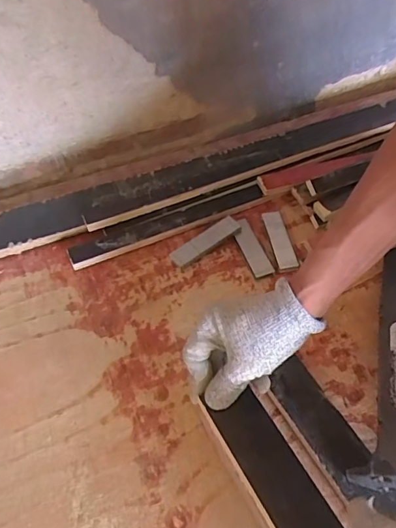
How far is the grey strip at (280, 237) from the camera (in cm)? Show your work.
Edge pixels: (270, 212), (290, 271)
True span ≈ 8.5 cm
Apparent span = √((290 − 270)² + (271 − 212)²) = 62 px
Focal length ≈ 460 px
Depth = focal length × true span / apparent span = 460 × 8.5 / 62 = 63.1 cm
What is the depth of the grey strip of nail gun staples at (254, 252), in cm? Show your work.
Edge pixels: (238, 220), (269, 275)
True span ≈ 8.4 cm
Apparent span = √((269 − 238)² + (275 − 220)²) = 63 px
Depth = focal length × true span / apparent span = 460 × 8.4 / 63 = 61.3 cm
